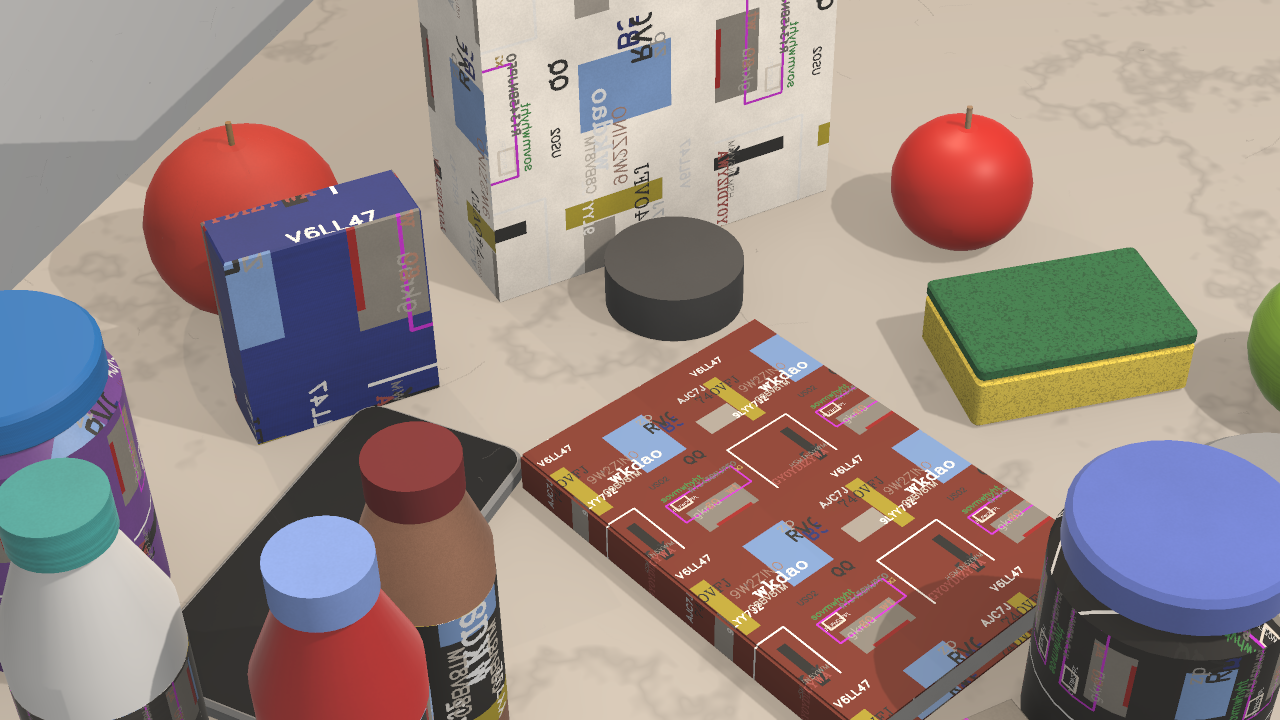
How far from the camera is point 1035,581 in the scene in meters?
0.651

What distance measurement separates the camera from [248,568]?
67.3cm

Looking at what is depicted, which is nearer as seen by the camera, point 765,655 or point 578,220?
point 765,655

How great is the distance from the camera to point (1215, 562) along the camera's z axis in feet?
1.793

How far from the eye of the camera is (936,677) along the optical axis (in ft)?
2.031

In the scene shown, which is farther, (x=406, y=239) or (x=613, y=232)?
(x=613, y=232)

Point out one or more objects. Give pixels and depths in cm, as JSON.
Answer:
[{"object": "box", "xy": [323, 304], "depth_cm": 70.8}, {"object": "bottle", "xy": [87, 606], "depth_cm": 49.9}]

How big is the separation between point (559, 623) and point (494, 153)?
0.651ft

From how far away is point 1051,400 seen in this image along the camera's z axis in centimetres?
73.6

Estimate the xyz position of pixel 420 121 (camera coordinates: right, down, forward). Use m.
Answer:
(-0.105, -0.114, 0.909)

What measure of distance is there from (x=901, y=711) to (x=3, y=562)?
0.957 feet

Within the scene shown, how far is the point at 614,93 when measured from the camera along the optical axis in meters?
0.766

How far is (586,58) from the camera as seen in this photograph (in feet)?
2.457

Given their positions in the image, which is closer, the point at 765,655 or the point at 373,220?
the point at 765,655

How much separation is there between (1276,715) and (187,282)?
1.436 feet

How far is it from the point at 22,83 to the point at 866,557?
64.2cm

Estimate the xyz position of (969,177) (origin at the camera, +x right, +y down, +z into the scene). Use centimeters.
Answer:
(13.6, -7.6, 78.6)

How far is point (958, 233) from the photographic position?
0.797 metres
